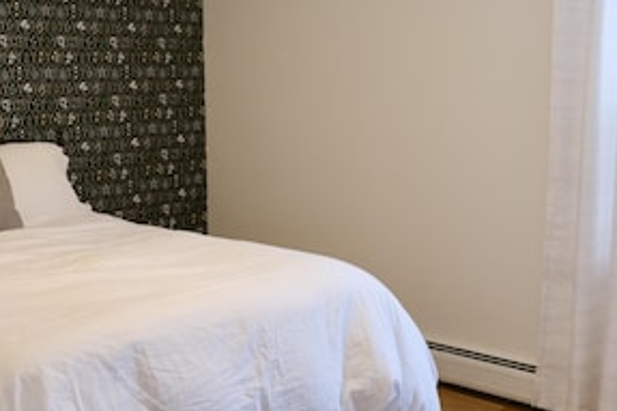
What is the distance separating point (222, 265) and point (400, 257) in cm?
165

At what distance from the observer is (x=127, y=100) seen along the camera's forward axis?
4.46 meters

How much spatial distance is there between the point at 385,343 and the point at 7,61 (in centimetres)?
240

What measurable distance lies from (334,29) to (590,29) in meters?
1.30

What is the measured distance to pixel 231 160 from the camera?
4870mm

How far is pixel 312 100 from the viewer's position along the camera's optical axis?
4.43m

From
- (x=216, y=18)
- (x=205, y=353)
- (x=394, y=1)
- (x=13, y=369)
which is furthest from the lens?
(x=216, y=18)

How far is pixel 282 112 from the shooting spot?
4.57 metres

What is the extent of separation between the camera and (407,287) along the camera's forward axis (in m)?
4.20

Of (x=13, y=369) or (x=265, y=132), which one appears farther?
(x=265, y=132)

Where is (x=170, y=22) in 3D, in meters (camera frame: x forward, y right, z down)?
(4.68, -0.79, -1.06)

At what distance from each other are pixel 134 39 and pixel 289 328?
8.49ft

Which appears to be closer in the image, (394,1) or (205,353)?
(205,353)

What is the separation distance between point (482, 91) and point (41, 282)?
2208mm

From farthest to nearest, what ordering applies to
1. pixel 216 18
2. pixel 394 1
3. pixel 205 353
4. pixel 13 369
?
pixel 216 18
pixel 394 1
pixel 205 353
pixel 13 369

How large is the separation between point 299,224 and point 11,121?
165 centimetres

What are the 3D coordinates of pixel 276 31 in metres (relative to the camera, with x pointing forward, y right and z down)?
(4.52, -0.18, -0.96)

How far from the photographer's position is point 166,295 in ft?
7.67

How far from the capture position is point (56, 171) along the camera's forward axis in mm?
3741

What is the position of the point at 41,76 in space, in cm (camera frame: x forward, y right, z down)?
(404, -136, -66)

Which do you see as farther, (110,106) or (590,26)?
(110,106)

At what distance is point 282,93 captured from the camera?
179 inches

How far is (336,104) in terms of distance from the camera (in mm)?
4336
